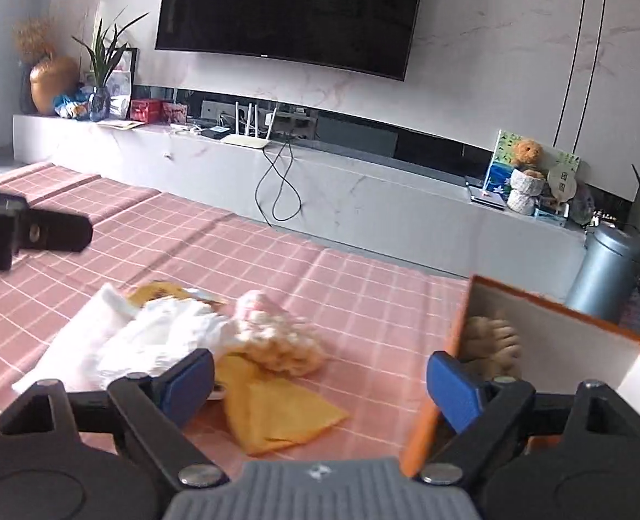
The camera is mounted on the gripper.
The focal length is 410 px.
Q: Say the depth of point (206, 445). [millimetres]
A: 284 millimetres
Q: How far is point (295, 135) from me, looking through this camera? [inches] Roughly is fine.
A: 69 inches
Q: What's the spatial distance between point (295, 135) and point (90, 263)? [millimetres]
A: 1399 millimetres
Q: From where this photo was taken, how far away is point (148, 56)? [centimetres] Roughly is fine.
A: 179 centimetres
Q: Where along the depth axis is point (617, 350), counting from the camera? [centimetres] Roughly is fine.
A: 32 centimetres
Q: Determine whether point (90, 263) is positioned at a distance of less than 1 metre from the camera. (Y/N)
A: Y
